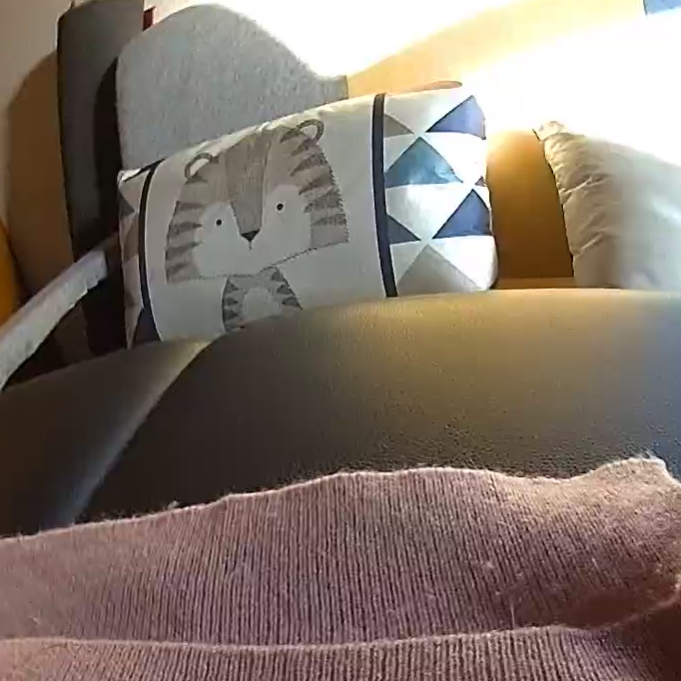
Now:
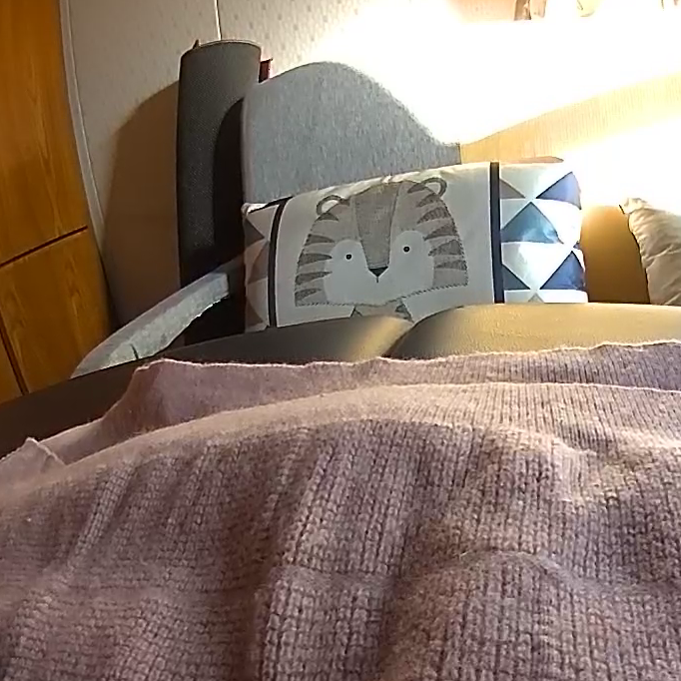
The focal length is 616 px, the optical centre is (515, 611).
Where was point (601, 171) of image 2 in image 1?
[508, 92]
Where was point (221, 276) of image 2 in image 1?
[98, 256]
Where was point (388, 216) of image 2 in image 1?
[260, 171]
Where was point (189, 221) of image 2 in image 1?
[75, 194]
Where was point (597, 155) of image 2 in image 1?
[504, 72]
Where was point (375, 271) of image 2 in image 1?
[248, 235]
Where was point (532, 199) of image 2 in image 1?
[422, 134]
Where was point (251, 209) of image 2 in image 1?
[124, 178]
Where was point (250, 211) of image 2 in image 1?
[123, 180]
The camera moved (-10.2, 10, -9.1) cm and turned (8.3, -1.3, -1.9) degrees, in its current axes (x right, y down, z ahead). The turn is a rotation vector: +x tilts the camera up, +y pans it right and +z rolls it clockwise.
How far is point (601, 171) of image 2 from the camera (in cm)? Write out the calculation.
Same point in image 1: (508, 92)
Lens distortion: too large to triangulate
Depth by eye ≈ 79.2 cm
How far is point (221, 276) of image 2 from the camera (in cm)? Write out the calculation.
Same point in image 1: (98, 256)
Lens distortion: too large to triangulate
Depth by eye ≈ 79.7 cm
